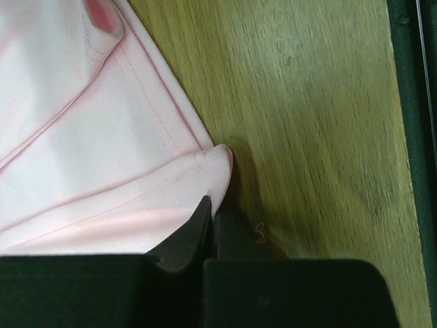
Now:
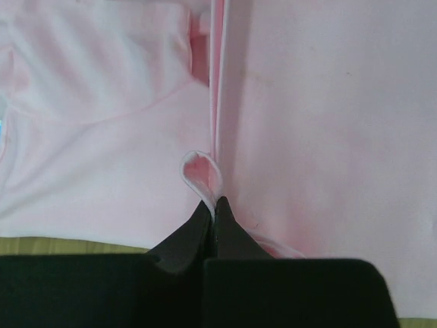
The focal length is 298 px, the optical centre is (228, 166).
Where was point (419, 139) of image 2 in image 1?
hidden
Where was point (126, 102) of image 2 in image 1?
out of view
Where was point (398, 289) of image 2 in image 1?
out of view
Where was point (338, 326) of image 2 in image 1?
on the gripper
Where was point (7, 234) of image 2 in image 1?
out of view
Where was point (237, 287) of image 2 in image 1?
on the gripper
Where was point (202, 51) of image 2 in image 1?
out of view
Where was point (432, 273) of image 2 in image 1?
out of view
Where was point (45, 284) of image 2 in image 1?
on the gripper
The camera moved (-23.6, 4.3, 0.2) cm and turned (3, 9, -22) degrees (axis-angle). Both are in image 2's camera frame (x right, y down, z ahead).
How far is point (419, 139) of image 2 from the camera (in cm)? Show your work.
In image 1: hidden, so can't triangulate
Depth ≈ 16.4 cm
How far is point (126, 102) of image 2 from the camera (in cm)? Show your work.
In image 1: out of view, so can't triangulate
Depth ≈ 22.8 cm
